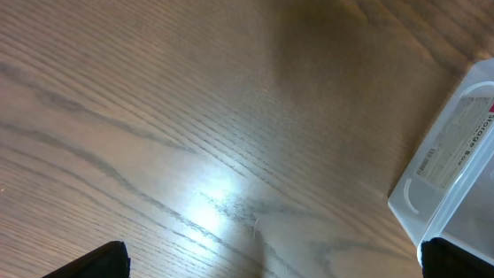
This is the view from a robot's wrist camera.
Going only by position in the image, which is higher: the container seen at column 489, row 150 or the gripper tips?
the container seen at column 489, row 150
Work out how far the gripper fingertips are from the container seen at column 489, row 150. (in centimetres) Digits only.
16.3
